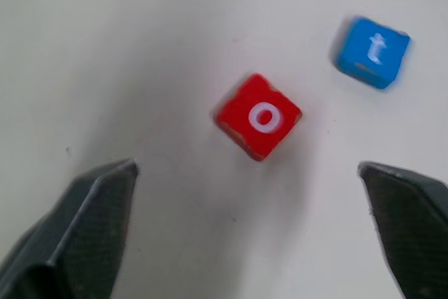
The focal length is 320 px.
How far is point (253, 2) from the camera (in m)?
0.174
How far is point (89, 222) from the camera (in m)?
0.067
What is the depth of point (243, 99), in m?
0.152
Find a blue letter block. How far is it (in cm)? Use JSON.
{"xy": [371, 53], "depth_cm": 16.0}
